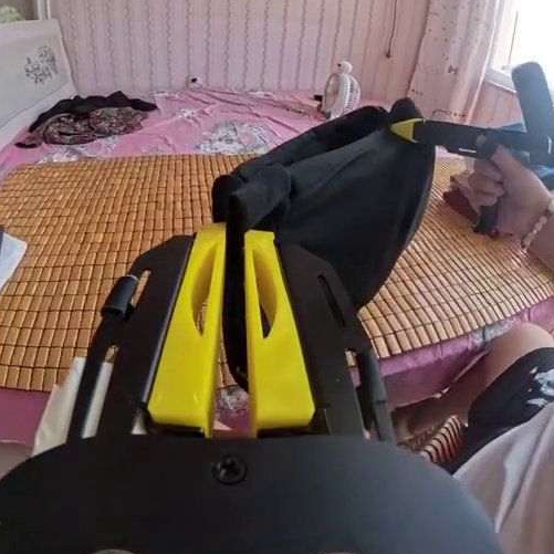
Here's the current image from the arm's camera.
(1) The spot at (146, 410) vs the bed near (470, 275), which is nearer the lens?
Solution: The spot at (146, 410).
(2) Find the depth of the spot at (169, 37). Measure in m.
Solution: 1.58 meters.
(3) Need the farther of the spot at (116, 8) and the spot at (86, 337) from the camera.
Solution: The spot at (116, 8).
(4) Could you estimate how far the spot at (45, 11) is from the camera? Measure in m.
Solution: 1.15 meters.
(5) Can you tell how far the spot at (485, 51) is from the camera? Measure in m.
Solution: 1.47 meters.
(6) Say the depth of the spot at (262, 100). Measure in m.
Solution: 1.71 meters.
